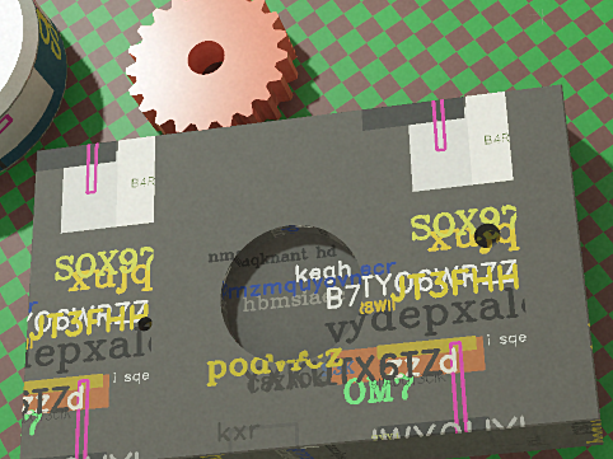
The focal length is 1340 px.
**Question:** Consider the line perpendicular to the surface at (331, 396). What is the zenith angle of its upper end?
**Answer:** About 0°

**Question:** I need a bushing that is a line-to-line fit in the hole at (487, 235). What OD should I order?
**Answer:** About 0.8 cm

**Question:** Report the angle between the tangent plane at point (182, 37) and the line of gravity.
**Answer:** About 90°

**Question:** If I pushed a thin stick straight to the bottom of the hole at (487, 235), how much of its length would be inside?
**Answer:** About 0.6 cm

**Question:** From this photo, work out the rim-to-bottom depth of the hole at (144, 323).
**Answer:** About 0.5 cm

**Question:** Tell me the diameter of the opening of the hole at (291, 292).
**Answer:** About 4.7 cm

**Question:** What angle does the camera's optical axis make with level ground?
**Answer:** About 64°

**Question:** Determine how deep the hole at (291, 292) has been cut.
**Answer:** About 0.7 cm

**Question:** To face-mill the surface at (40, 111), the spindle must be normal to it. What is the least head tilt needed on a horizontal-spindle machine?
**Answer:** About 0°

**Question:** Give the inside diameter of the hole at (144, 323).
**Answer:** About 0.5 cm

